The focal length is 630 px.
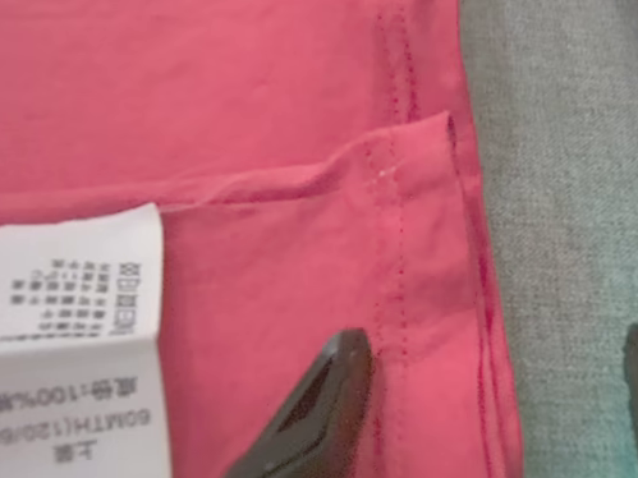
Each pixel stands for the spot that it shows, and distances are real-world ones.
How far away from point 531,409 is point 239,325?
0.169ft

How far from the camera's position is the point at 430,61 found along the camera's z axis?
137 mm

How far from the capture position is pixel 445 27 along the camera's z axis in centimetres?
14.0

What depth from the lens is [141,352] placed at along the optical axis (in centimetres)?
9.6

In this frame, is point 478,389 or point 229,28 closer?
point 478,389

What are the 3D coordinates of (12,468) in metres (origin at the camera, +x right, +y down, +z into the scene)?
(-0.039, 0.030, 0.091)

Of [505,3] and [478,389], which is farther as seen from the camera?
[505,3]

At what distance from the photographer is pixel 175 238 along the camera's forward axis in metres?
0.124

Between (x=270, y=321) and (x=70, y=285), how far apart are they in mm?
30

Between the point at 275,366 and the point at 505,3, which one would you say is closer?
the point at 275,366

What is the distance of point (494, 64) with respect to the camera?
0.150m

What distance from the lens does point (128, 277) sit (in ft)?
0.360

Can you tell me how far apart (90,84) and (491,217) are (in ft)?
0.308

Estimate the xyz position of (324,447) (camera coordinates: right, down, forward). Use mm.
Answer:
(0, 27, 82)

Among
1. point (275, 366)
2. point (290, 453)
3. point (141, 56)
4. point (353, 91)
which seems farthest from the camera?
point (141, 56)

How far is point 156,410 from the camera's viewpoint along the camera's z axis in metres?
0.094

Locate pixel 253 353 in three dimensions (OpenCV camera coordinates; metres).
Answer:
(-0.010, 0.019, 0.109)

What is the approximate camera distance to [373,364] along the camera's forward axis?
103 mm

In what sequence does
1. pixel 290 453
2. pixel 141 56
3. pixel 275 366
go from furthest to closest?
pixel 141 56 → pixel 275 366 → pixel 290 453

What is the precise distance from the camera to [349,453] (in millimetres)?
91

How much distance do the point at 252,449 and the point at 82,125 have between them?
9.3cm

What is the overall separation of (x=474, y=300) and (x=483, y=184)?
34 mm
